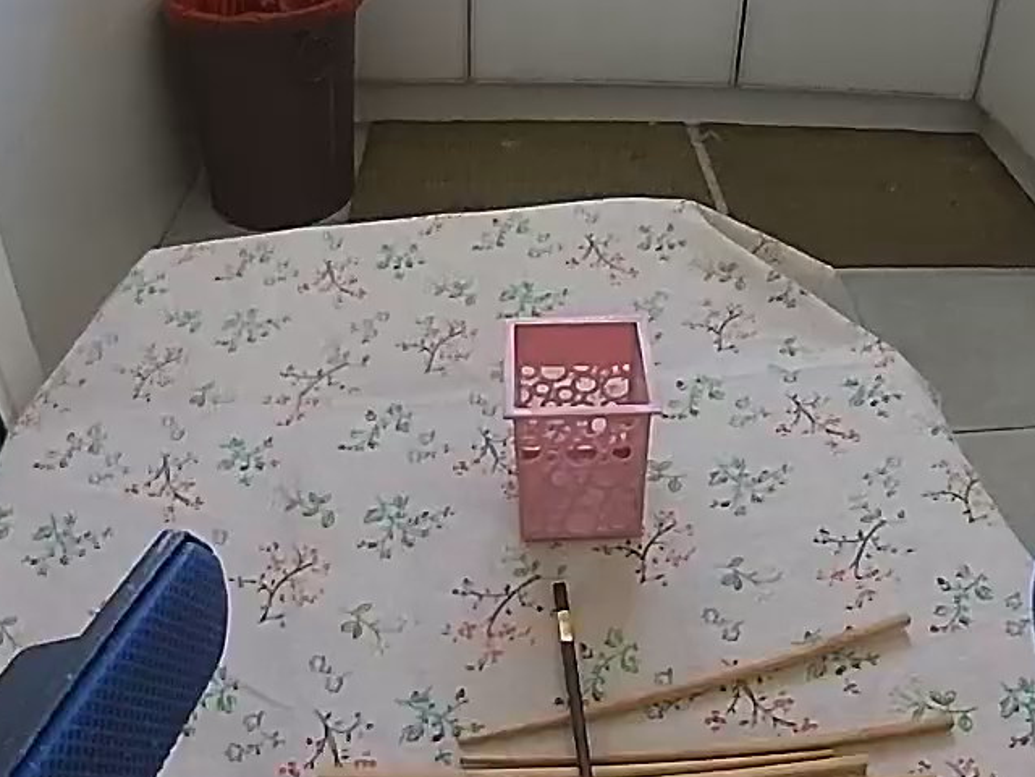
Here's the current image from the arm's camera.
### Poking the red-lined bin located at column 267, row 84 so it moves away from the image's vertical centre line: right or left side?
right

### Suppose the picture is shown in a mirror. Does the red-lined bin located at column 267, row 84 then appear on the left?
no

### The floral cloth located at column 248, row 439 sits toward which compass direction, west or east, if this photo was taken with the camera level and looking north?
west

